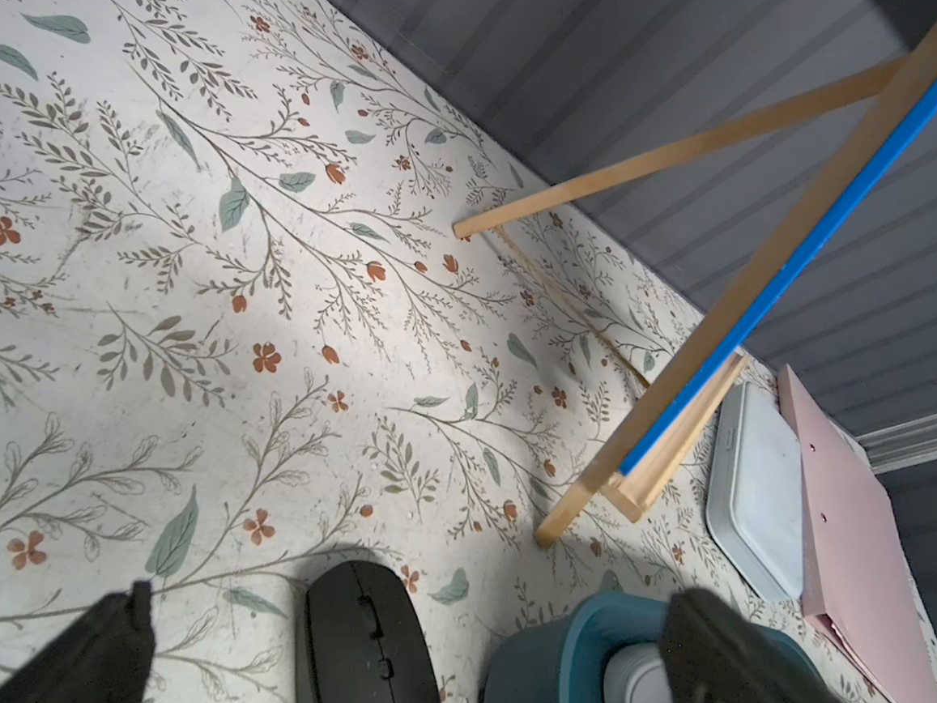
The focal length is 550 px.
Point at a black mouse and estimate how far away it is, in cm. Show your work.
Position in the image: (368, 672)
Opposite edges: (296, 681), (435, 676)
Apparent size = sqrt((435 - 296)^2 + (681 - 676)^2) = 139 px
Physical size: about 6.0 cm
Distance = focal length * physical size / apparent size = 550 * 6.0 / 139 = 23.7 cm
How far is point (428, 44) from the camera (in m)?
0.53
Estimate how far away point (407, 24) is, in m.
0.52
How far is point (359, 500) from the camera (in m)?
0.28
